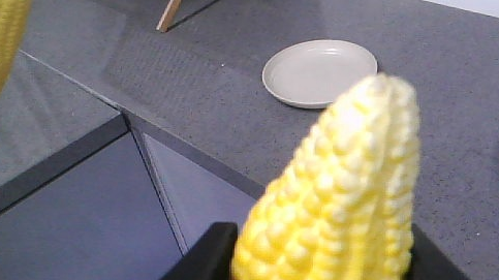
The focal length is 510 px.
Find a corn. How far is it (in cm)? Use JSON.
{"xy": [319, 265], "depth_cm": 9.5}
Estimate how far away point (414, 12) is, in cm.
109.9
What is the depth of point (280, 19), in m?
1.127
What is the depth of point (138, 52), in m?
1.062
